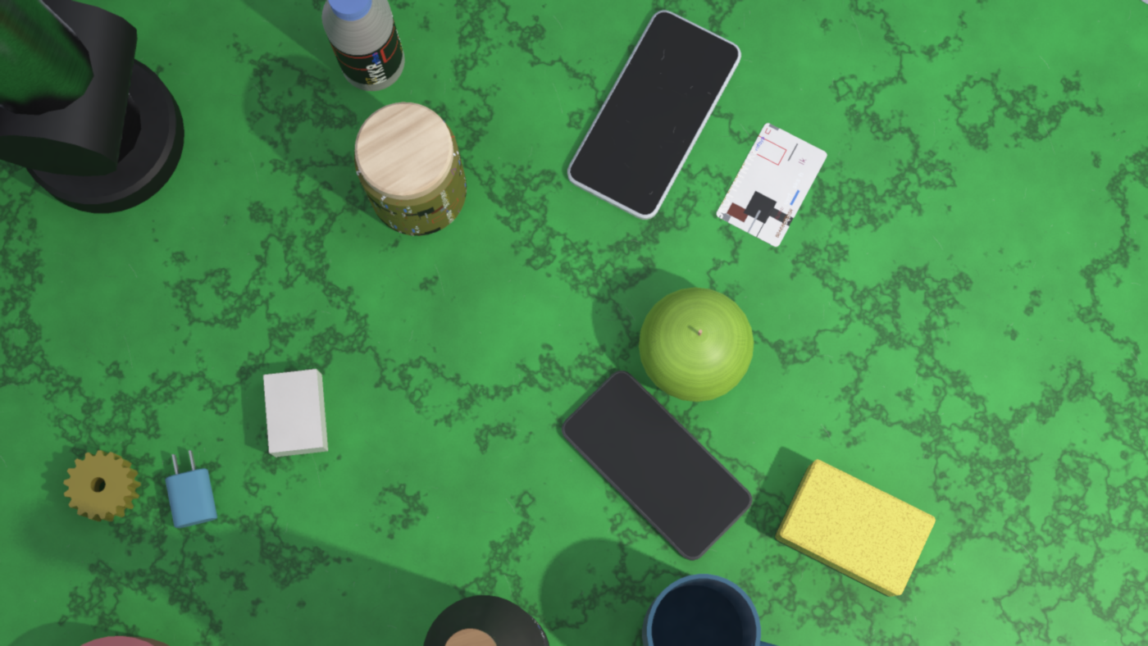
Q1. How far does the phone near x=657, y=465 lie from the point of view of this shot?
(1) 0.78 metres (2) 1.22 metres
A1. (2)

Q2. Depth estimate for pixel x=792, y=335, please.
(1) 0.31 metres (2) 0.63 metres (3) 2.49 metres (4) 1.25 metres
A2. (4)

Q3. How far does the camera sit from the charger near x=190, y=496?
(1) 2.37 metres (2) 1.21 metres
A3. (2)

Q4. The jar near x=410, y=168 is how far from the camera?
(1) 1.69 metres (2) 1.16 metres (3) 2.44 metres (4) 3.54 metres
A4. (2)

